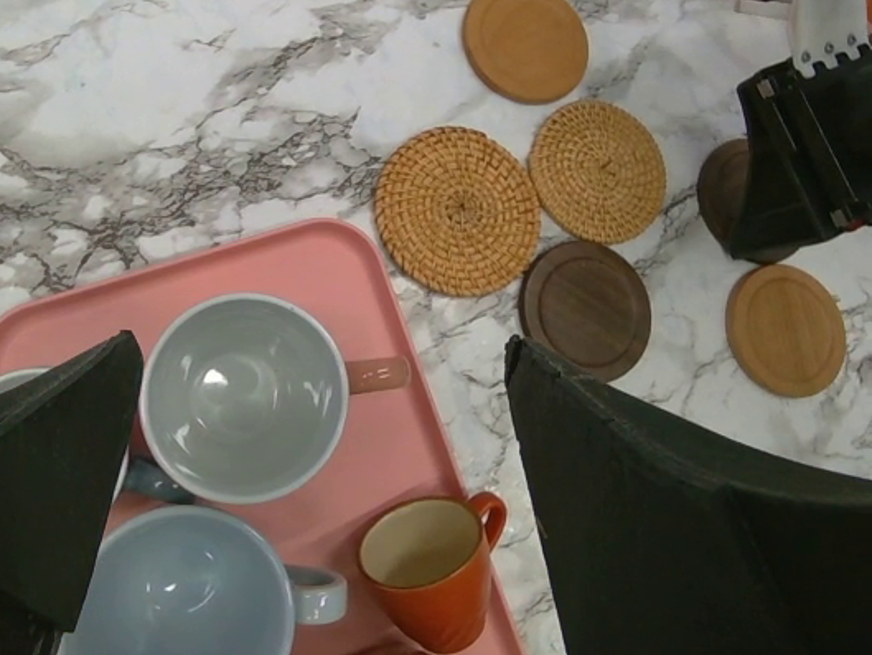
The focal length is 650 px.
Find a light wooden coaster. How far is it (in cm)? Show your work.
Location: (455, 202)
Opposite edges: (410, 140), (506, 284)
Span in pixels = √((506 − 410)² + (284 − 140)²) = 173 px
Physical span ≈ 10.6 cm
Distance = focal length × physical span / span in pixels = 650 × 10.6 / 173 = 39.8 cm
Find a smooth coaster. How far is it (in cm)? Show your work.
Location: (584, 306)
Opposite edges: (531, 270), (647, 340)
Span in pixels = √((647 − 531)² + (340 − 270)²) = 135 px
Physical span ≈ 8.8 cm
Distance = focal length × physical span / span in pixels = 650 × 8.8 / 135 = 42.4 cm
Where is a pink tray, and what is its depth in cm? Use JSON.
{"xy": [320, 264], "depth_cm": 37.4}
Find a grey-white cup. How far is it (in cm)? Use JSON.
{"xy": [188, 584], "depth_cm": 28.9}
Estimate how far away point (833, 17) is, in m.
0.34
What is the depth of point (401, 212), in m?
0.39
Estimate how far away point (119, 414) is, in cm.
13.7
